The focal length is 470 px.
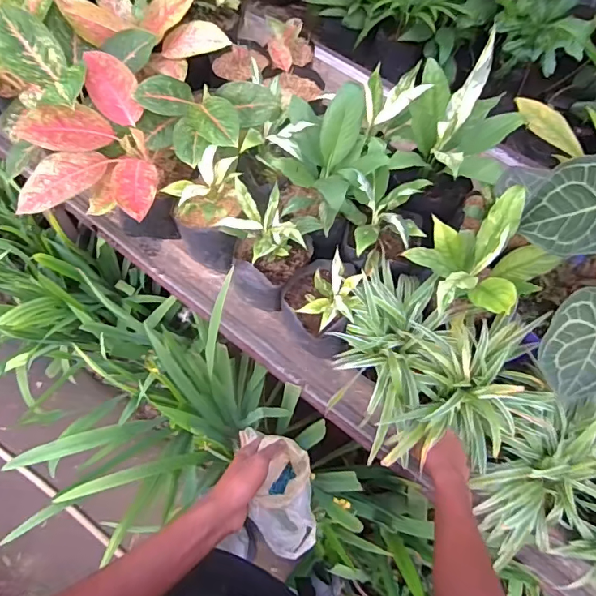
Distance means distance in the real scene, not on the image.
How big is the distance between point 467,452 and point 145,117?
811 mm

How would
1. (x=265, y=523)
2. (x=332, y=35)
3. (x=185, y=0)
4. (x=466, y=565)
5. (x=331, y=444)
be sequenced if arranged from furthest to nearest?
(x=332, y=35)
(x=331, y=444)
(x=185, y=0)
(x=265, y=523)
(x=466, y=565)

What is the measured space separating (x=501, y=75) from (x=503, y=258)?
4.865 ft

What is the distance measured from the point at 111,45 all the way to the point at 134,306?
673 mm

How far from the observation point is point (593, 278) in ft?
2.72

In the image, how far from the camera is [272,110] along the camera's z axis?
873 mm

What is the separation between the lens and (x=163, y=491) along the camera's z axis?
3.295 ft

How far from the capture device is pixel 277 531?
61.2 centimetres

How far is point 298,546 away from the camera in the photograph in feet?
2.01

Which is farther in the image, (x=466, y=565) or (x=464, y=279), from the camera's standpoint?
(x=464, y=279)

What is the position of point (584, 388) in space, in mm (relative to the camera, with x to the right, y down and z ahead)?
(425, 133, 737)

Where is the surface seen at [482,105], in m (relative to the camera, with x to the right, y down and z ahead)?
(0.354, -0.373, 0.916)

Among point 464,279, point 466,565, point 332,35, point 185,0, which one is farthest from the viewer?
point 332,35

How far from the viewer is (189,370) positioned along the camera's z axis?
42.68 inches

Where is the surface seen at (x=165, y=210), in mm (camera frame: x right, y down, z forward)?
(-273, -180, 939)

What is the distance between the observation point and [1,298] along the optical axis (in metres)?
1.63

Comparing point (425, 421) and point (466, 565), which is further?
point (425, 421)

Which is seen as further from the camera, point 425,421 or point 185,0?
point 185,0

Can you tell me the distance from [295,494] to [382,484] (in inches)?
26.26

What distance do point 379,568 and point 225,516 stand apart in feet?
1.89

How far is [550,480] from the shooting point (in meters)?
0.77

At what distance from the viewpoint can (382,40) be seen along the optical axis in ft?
6.62

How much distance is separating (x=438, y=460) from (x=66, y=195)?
2.430 ft
